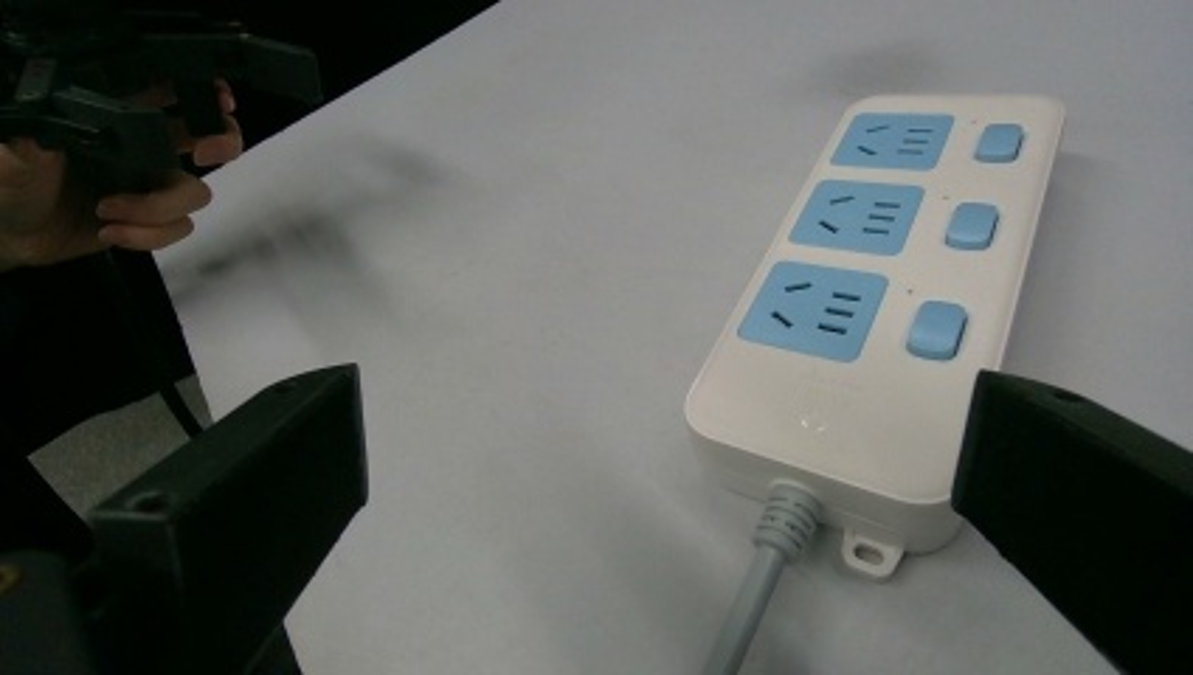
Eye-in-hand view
**For this image, determine the depth of the power strip. Use mm. Answer in JSON.**
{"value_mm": 169}

**Jaw opening for the power strip, in mm? Answer in JSON.**
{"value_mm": 68}

